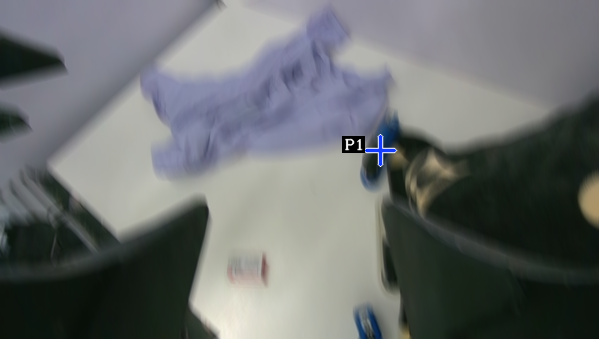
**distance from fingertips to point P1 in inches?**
17.2 inches

